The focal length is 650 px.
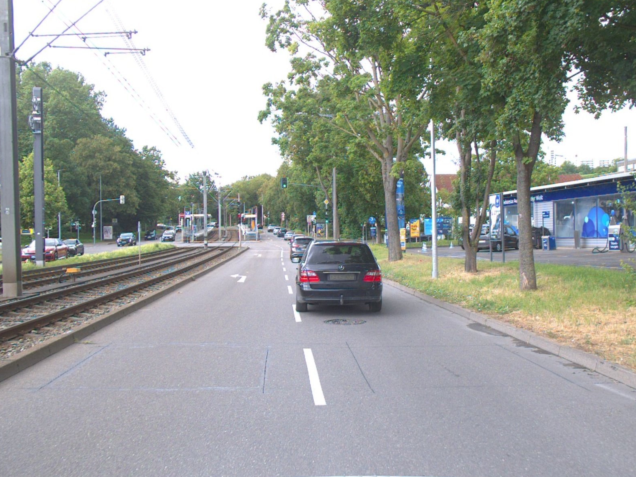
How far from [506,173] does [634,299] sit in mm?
54962

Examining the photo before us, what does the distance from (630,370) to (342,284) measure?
20.3ft

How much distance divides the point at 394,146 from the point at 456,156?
43.6ft

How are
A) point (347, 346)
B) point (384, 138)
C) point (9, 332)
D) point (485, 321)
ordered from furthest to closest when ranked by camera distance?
point (384, 138) → point (485, 321) → point (9, 332) → point (347, 346)

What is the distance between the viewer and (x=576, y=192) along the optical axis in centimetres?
4137

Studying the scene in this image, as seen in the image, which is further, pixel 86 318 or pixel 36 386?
pixel 86 318

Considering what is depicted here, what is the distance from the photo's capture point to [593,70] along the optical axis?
11137 millimetres

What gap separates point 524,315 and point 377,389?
5.27 meters

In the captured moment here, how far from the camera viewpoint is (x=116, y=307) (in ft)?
43.3

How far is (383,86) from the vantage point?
1645cm

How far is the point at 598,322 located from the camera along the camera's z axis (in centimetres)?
946

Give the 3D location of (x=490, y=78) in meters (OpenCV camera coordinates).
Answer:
(2.97, -2.63, 11.06)

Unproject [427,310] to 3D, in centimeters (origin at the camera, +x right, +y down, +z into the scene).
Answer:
(233, 146, 1383)

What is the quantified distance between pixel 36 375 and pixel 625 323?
776 centimetres

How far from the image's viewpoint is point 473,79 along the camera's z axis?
44.0 ft

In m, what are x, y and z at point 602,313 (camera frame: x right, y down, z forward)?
(4.62, 1.16, 10.41)

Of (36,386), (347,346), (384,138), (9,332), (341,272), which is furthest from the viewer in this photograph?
(384,138)

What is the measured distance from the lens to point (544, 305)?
11.5 m

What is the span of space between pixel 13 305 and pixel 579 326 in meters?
11.9

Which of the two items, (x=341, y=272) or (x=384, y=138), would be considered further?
(x=384, y=138)

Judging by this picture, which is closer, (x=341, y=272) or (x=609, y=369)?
(x=609, y=369)

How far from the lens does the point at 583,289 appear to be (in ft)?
40.3

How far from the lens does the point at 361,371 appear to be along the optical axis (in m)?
7.52
